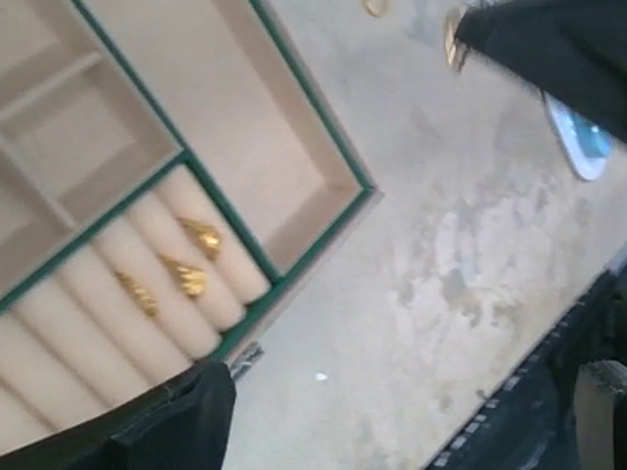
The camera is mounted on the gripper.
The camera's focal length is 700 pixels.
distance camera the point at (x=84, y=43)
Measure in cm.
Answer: Estimated at 25.8 cm.
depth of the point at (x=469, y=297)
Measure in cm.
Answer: Roughly 46.7 cm from the viewpoint.
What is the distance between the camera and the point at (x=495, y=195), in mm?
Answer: 493 mm from the camera.
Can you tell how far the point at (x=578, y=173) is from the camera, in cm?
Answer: Estimated at 56.6 cm.
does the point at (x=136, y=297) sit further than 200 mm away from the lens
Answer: Yes.
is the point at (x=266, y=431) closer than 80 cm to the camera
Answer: Yes.
